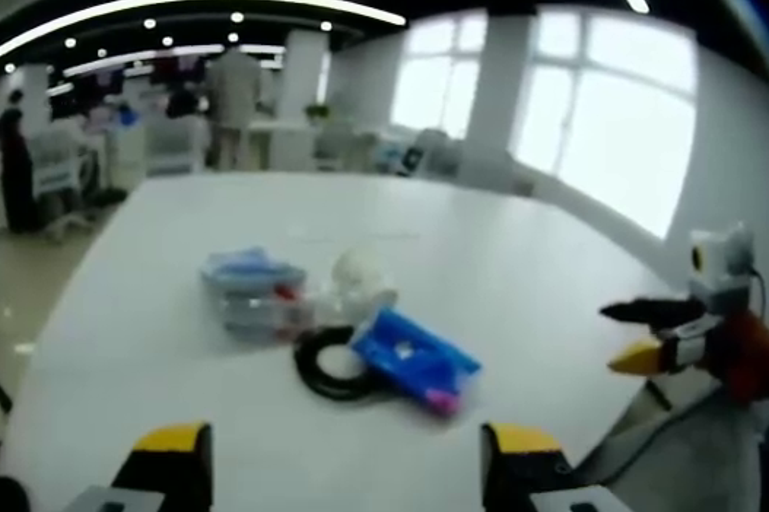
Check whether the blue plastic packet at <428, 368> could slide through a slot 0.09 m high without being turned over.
Yes.

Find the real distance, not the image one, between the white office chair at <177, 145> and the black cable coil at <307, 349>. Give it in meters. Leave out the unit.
2.382

